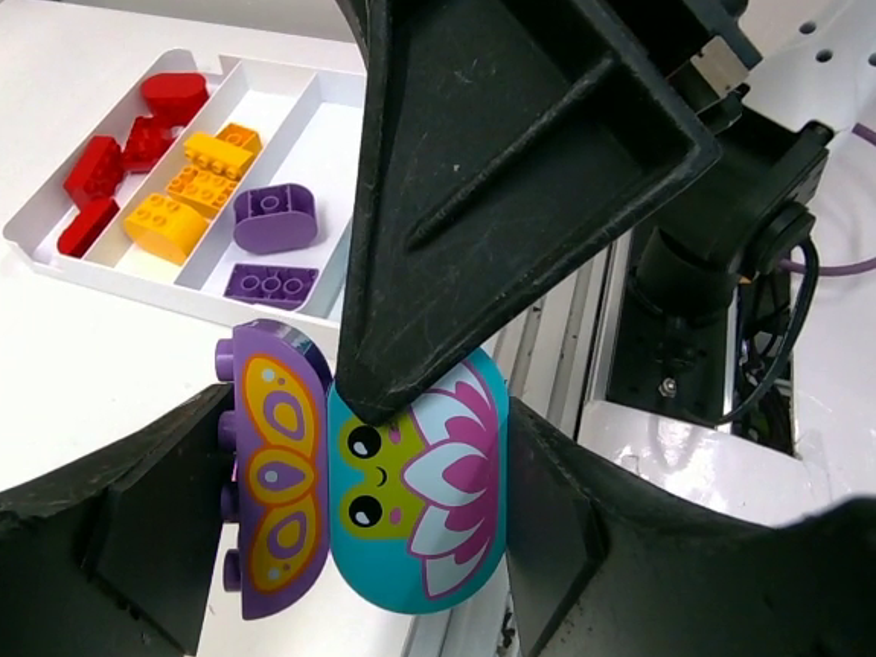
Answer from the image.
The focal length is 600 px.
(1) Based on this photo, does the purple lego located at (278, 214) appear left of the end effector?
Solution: Yep.
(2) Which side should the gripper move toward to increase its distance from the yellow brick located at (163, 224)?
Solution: right
